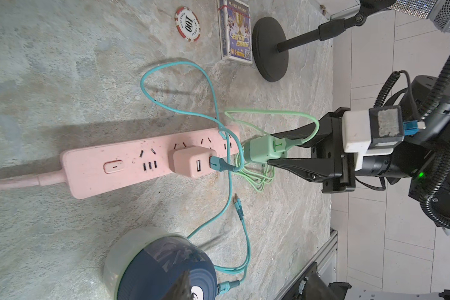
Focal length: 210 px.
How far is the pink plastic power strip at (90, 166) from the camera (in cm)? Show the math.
Real size ≈ 4.3 cm
Opposite edges: (87, 147), (95, 194)
Size in pixels = sqrt((95 - 87)^2 + (194 - 147)^2) = 48 px
Depth = focal length * real size / size in pixels = 210 * 4.3 / 48 = 18.8 cm
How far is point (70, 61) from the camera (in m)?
0.202
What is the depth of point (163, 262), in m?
0.186
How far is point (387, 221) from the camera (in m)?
0.728
